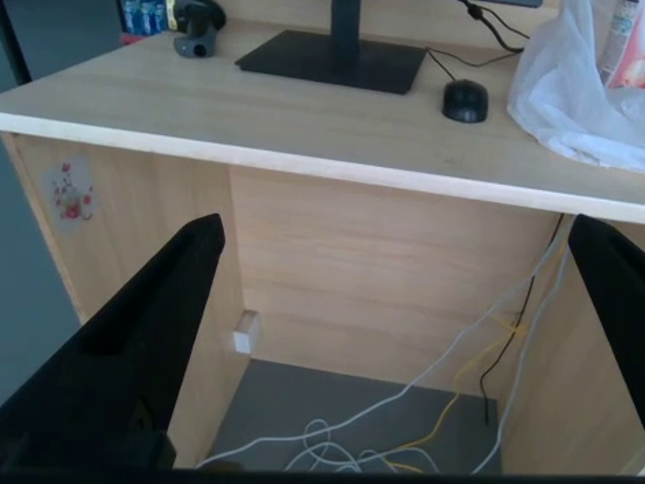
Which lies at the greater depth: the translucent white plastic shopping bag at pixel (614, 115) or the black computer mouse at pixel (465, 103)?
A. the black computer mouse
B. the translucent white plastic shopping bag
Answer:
A
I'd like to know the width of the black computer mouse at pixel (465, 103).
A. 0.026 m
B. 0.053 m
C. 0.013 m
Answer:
B
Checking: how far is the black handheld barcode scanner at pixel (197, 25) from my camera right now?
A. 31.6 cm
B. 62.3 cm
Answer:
B
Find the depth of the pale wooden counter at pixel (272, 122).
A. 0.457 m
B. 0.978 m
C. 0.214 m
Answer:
A
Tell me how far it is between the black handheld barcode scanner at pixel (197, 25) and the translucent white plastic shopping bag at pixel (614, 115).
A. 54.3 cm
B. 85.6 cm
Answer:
A
